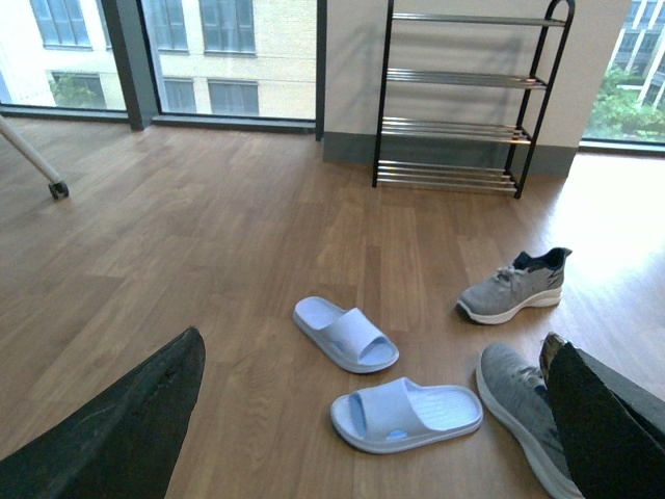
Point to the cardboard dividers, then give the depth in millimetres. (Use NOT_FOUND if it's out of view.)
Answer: NOT_FOUND
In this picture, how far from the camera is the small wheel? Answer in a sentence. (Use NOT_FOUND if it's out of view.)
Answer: It's 1303 mm away.
